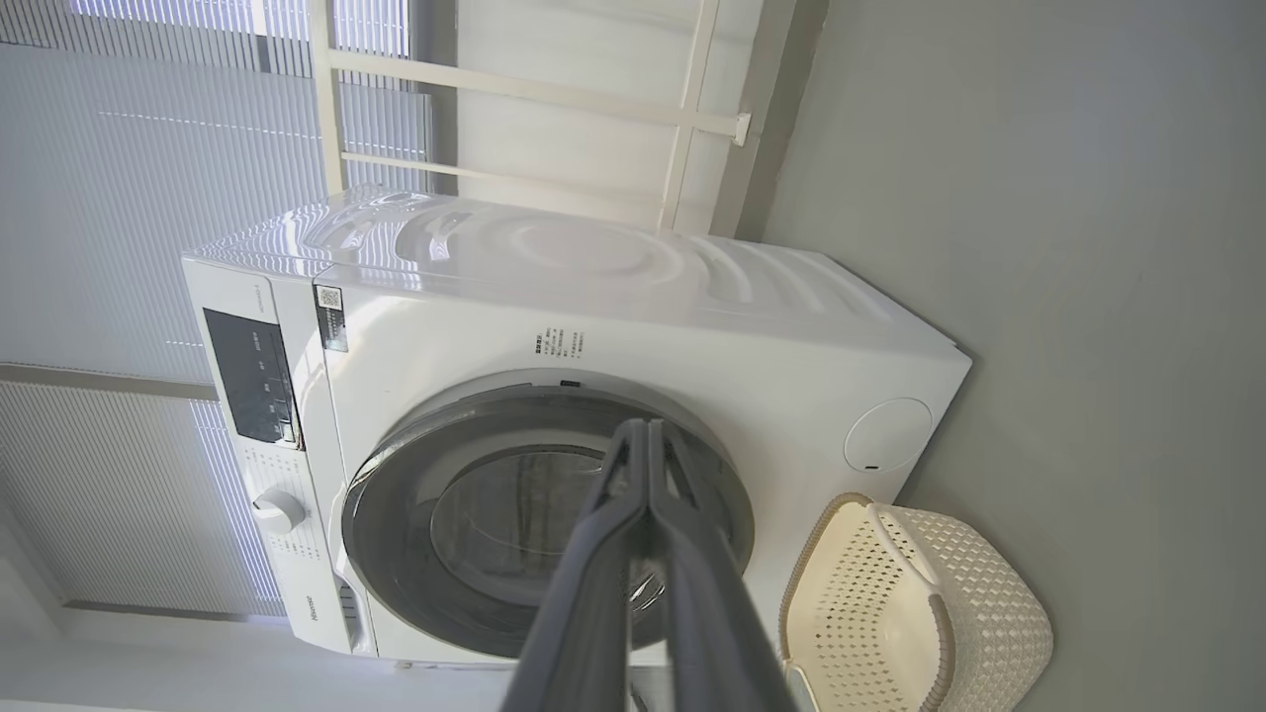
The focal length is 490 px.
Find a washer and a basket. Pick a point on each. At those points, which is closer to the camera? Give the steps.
Washer: pixel (446, 334), depth ≈ 45.3 cm
Basket: pixel (912, 626), depth ≈ 60.2 cm
Depths: 45.3 < 60.2
Closer: washer
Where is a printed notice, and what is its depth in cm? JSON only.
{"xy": [560, 342], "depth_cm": 46.7}
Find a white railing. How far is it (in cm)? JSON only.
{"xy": [331, 57], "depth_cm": 92.2}
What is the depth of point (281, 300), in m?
0.433
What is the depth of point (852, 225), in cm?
82.2
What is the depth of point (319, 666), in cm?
173.0
